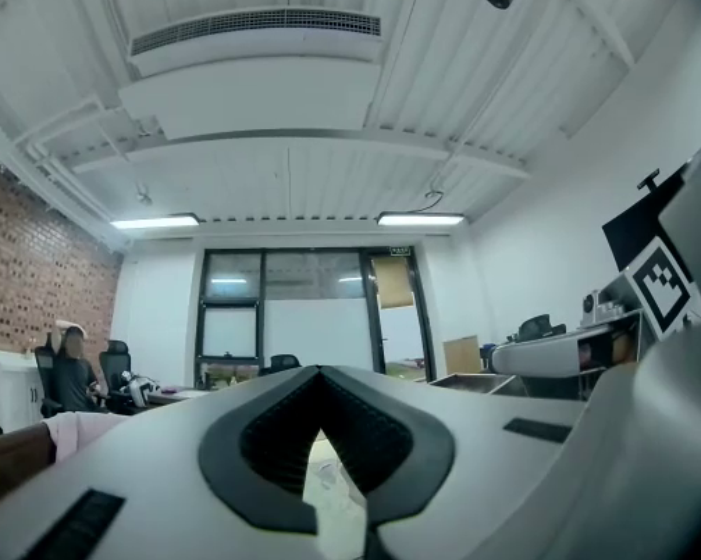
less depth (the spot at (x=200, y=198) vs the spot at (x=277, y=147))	The spot at (x=277, y=147)
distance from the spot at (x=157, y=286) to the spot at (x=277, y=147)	2.63 meters
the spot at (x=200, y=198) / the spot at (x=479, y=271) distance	4.93 meters
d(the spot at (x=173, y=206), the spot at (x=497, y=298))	5.51 meters
